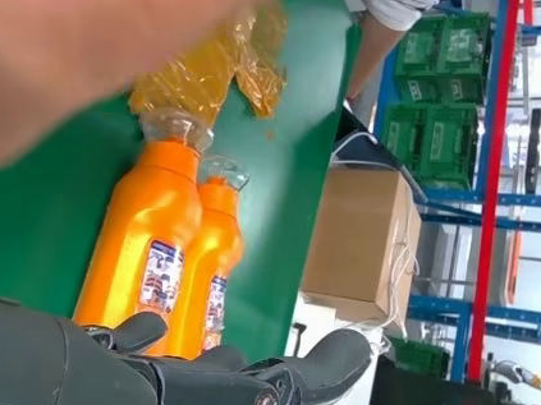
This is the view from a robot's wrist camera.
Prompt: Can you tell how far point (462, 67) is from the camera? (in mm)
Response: 2788mm from the camera.

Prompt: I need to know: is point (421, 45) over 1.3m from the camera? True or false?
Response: true

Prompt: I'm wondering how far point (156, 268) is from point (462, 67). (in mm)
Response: About 2671mm.

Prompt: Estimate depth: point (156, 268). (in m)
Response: 0.427m.

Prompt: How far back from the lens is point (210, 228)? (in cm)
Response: It's about 49.6cm away.

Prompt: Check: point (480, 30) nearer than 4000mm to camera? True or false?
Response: true

